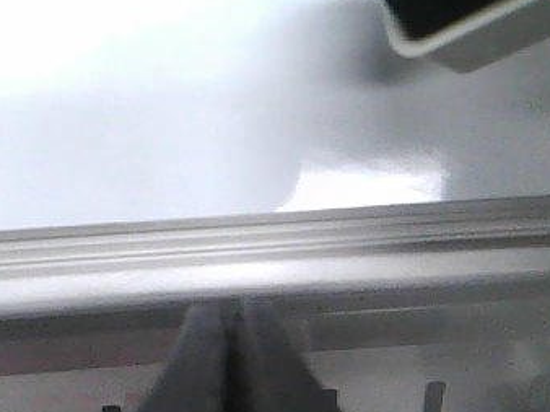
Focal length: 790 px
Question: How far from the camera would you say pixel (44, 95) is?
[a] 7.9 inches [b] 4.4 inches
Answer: a

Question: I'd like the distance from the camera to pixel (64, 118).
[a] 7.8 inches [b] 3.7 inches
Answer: a

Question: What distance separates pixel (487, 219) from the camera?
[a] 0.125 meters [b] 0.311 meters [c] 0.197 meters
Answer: c

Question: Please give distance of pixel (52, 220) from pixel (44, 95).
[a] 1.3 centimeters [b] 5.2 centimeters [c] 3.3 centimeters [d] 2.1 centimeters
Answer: c

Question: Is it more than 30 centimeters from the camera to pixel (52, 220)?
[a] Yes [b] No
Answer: b

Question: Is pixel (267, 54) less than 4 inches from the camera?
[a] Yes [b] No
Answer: b

